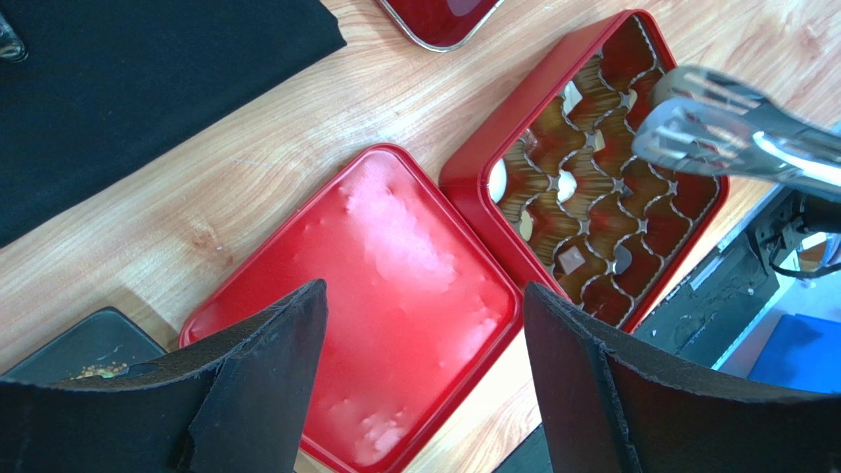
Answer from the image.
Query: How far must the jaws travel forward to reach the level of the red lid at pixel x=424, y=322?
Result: 74 millimeters from the fingertips.
